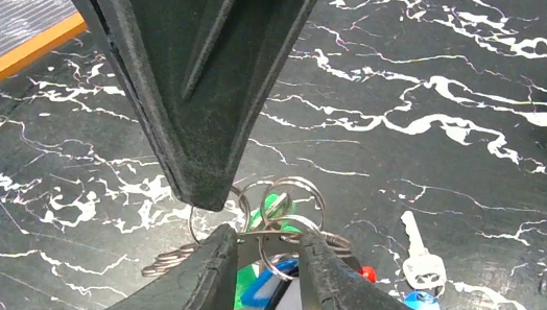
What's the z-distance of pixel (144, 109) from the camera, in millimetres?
129
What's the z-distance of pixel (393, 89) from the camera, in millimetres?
364
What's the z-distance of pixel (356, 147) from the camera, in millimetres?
335
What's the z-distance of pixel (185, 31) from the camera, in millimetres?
128
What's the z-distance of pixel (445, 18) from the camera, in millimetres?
407
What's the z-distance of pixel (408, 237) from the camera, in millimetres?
289
